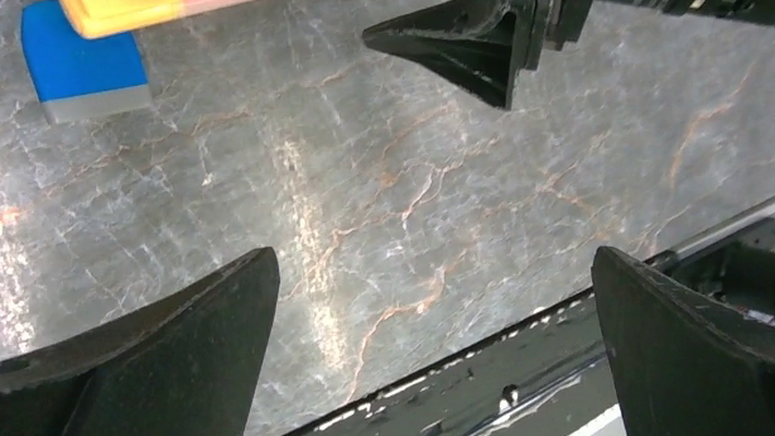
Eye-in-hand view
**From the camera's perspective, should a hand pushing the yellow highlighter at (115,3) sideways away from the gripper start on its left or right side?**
right

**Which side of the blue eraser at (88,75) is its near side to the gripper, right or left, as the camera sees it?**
right

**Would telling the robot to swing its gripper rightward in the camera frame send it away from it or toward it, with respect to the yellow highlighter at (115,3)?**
away from it

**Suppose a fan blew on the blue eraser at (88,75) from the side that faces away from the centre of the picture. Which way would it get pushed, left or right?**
right

